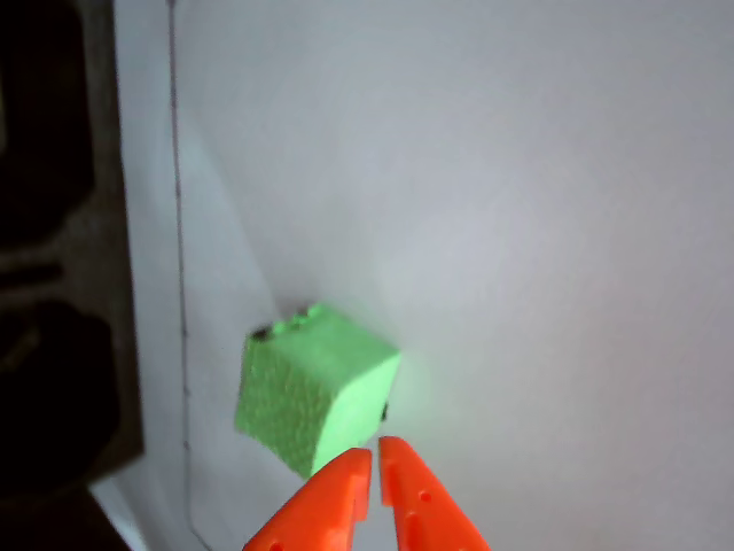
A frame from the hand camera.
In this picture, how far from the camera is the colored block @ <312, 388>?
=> The colored block @ <312, 388> sits about 94 millimeters away.
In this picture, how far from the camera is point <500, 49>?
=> Point <500, 49> sits about 83 millimeters away.
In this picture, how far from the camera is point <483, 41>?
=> Point <483, 41> sits about 84 millimeters away.
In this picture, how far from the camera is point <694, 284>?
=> Point <694, 284> sits about 73 millimeters away.
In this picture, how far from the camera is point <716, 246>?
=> Point <716, 246> sits about 70 millimeters away.
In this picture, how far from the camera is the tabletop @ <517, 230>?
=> The tabletop @ <517, 230> sits about 89 millimeters away.
